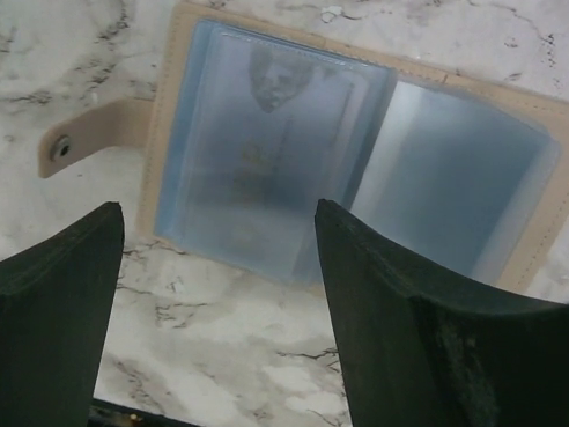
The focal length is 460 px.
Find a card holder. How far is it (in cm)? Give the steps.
Pixel: (273, 120)
Opposite edges: (102, 106), (559, 227)
Size in the image = √((559 − 102)² + (227 − 106)²) = 473 px
True size ≈ 18.0 cm
Distance from the camera = focal length × true size ÷ size in the image = 460 × 18.0 ÷ 473 = 17.5 cm
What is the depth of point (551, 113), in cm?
15.4
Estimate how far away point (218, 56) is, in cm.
17.2
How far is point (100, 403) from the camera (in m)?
0.260
